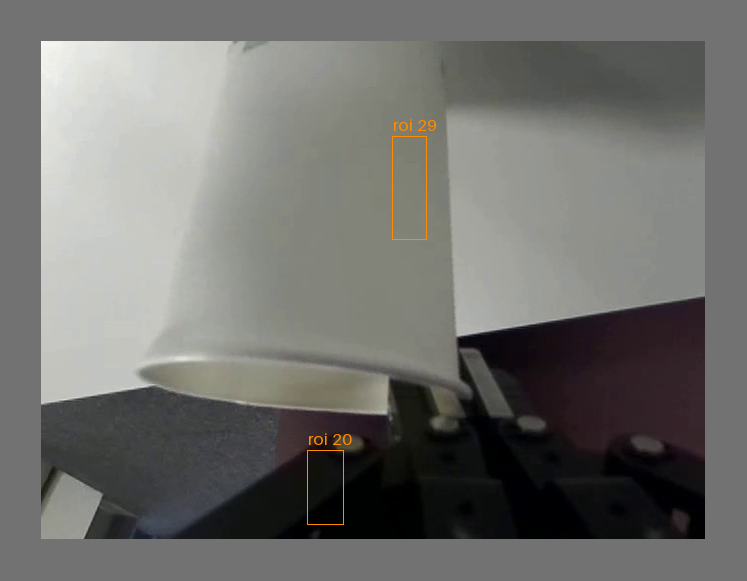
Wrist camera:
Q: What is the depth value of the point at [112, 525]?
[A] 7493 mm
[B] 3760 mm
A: B
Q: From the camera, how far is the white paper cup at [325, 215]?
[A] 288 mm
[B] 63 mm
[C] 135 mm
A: C
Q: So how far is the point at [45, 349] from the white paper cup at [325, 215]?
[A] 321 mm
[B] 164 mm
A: A
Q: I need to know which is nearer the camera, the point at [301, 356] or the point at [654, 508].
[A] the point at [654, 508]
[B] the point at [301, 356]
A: A
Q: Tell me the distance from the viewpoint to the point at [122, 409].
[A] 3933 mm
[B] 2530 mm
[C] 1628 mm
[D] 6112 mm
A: B
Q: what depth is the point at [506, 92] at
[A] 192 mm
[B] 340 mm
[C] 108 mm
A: A
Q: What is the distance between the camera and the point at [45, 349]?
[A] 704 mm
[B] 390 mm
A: B
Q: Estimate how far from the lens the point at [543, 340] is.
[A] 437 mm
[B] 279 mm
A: A
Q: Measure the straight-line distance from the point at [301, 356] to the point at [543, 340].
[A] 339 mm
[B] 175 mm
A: A
